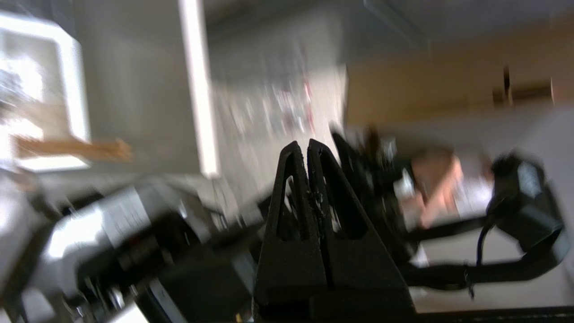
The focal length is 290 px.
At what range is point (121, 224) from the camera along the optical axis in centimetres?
69.7

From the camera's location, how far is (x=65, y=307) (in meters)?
0.60

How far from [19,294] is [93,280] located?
0.386 feet

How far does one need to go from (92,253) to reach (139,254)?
0.320 ft

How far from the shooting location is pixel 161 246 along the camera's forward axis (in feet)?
2.43

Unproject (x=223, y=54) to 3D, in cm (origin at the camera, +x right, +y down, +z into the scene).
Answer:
(-20.0, -36.1, 95.1)

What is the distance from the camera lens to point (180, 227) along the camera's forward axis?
772mm

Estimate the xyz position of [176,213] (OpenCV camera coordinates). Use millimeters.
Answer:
(-287, 127, 781)

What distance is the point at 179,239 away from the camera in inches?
30.10

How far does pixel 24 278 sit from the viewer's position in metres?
0.58

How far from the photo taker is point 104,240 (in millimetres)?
668

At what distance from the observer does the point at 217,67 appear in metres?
1.07

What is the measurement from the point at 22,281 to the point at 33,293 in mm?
34

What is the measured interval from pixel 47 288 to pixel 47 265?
0.04 m

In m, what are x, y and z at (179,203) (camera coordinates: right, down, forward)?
(-0.286, 0.102, 0.793)

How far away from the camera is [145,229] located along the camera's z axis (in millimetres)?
726

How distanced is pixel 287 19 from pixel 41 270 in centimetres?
76.6
